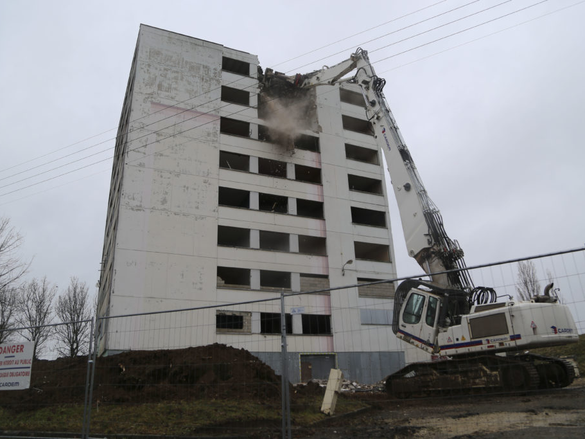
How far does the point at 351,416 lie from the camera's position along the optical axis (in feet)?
33.9

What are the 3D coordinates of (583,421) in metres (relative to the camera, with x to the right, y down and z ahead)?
(5.17, 3.58, 7.68)

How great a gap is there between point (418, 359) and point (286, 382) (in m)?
7.88

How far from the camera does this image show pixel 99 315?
30706mm

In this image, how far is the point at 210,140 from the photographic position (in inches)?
1146

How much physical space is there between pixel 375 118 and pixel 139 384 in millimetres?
13188

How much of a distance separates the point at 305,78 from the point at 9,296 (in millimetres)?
26023

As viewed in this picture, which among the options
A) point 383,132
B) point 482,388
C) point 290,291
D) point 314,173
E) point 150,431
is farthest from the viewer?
point 314,173

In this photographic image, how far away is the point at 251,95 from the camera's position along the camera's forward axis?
1264 inches

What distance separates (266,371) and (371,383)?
4.14 m

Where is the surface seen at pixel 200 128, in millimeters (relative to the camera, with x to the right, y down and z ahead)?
(-6342, -6217, 29077)

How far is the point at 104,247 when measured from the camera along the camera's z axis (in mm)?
35683

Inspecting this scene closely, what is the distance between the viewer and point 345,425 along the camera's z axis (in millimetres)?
9246

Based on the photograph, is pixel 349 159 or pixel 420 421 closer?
pixel 420 421

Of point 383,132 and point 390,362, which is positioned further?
point 383,132

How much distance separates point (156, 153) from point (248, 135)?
7.12 m

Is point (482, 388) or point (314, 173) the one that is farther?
point (314, 173)

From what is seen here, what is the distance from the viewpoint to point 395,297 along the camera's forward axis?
13.8 m

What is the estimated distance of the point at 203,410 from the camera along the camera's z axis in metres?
9.15

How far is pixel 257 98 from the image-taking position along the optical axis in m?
32.0

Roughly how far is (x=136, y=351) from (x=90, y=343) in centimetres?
597

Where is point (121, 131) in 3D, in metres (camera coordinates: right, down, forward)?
(-13.67, -7.05, 33.82)

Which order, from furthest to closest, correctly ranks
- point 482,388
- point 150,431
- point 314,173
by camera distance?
point 314,173
point 482,388
point 150,431
